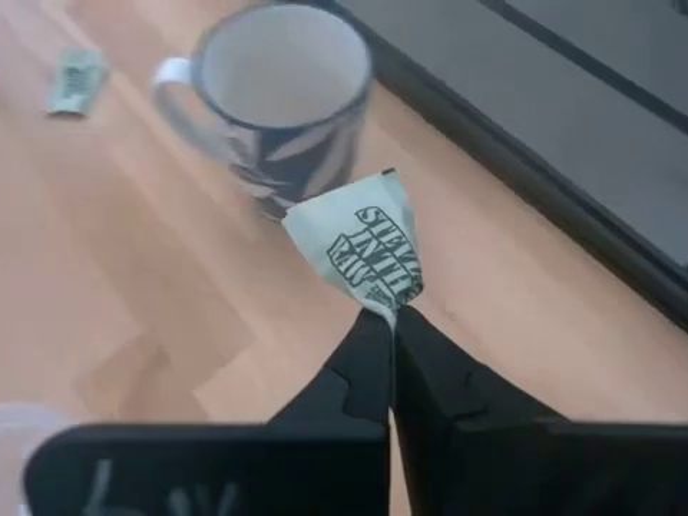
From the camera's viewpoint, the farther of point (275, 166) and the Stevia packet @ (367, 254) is point (275, 166).
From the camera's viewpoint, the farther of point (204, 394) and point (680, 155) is point (680, 155).
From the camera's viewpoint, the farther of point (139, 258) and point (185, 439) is point (139, 258).
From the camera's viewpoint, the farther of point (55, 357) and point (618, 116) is point (618, 116).
